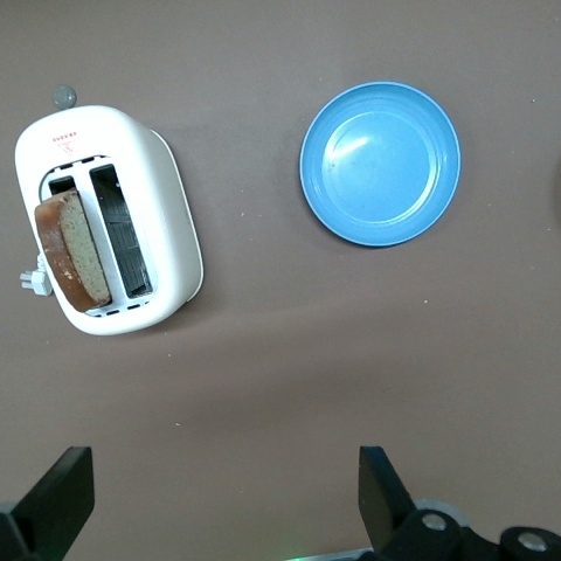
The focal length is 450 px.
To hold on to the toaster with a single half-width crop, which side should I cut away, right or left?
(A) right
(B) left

(A) right

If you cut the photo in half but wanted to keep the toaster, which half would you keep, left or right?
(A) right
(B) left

(B) left

